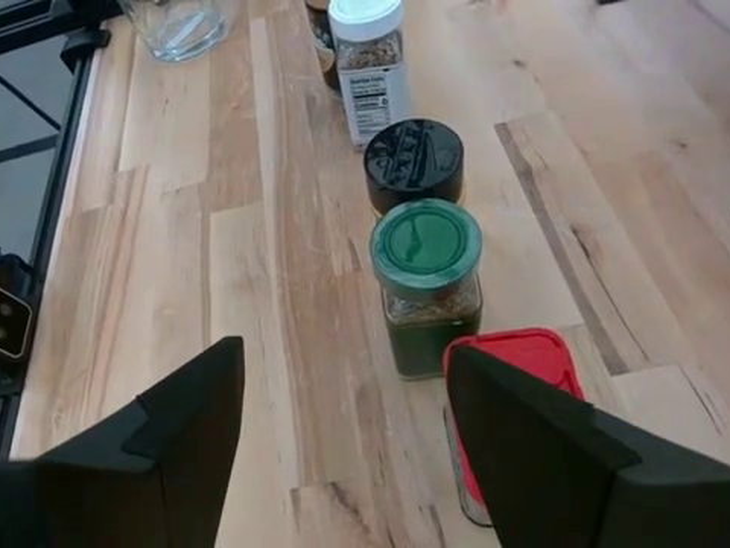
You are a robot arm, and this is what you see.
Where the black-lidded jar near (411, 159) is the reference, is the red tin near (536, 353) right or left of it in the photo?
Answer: right
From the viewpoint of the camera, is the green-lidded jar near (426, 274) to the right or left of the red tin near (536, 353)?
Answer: left
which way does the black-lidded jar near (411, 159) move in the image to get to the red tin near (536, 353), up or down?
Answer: down
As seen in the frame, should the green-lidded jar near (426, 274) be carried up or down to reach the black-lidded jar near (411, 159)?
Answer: up
